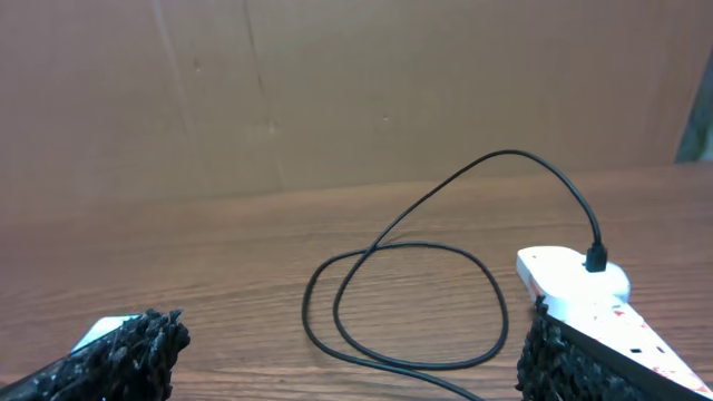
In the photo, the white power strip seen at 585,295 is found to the right of the gripper.
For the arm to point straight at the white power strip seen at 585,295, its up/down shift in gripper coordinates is 4.4 inches down.
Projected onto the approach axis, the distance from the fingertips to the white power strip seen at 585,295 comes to 5.9 inches.
